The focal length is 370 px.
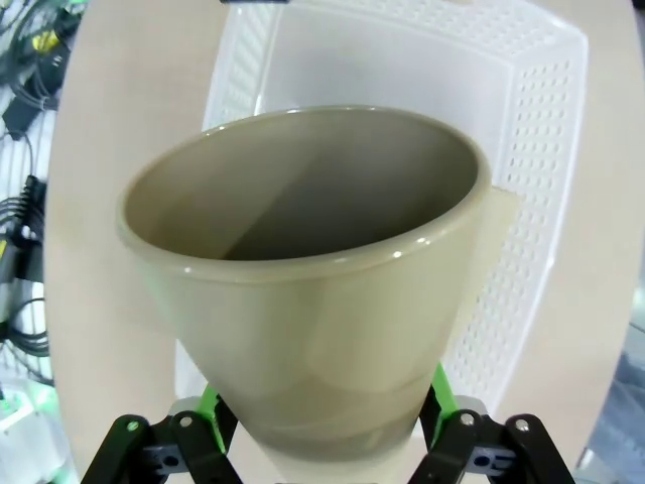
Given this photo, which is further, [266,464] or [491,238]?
[266,464]

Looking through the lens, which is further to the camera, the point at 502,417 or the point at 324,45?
the point at 502,417

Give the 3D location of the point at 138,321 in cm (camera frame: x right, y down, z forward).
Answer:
(-15.8, 5.7, 27.5)

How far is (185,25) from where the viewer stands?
0.806 feet

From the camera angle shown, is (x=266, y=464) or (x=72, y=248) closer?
(x=72, y=248)

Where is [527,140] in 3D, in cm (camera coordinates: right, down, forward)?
(14.2, -8.0, 22.5)

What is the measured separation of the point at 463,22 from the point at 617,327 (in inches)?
12.93

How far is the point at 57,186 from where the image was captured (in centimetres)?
25.8

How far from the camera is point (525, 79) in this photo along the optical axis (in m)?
0.23

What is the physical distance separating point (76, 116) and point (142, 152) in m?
0.08

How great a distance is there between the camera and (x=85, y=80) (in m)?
0.25

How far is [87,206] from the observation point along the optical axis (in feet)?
0.86

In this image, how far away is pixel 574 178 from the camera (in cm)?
27.1

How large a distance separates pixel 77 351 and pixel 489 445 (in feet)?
1.11

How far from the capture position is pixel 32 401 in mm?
413

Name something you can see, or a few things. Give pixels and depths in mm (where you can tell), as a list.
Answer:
- tan-brown cup [312, 282]
- basket [523, 151]: 230 mm

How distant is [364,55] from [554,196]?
0.566ft

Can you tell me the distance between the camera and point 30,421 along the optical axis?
0.39 m
